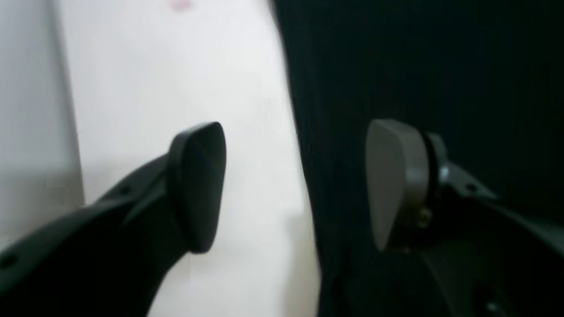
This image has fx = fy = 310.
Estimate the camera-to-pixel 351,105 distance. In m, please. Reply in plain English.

About 0.215 metres from the camera.

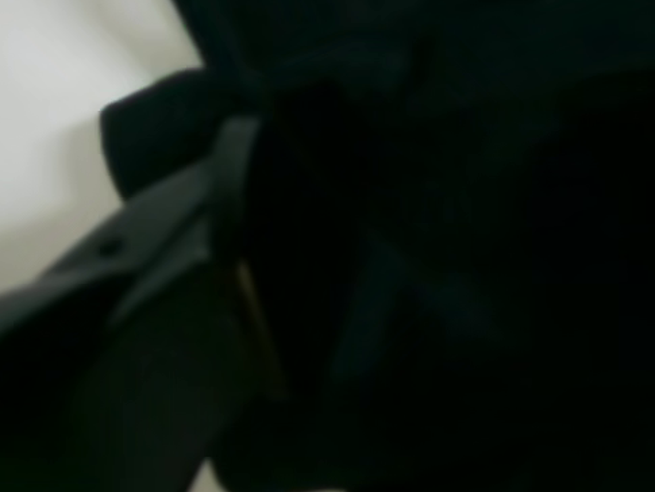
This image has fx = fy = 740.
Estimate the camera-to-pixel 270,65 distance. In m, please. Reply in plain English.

About 0.121 metres from the camera.

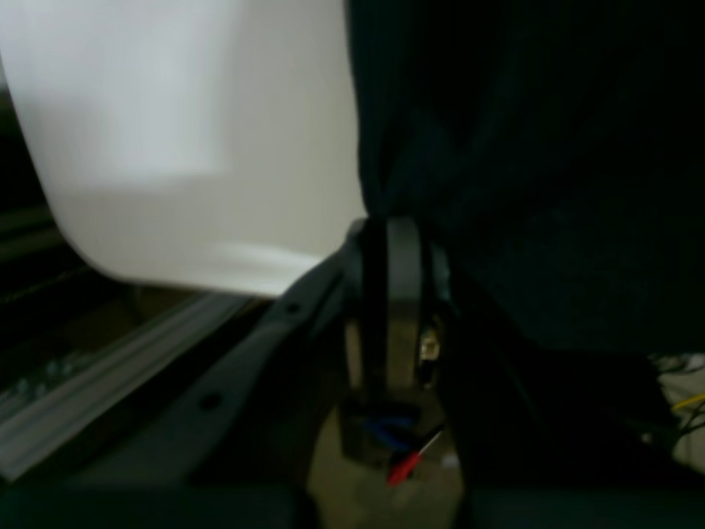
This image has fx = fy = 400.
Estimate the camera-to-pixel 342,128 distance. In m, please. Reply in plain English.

About 0.193 metres from the camera.

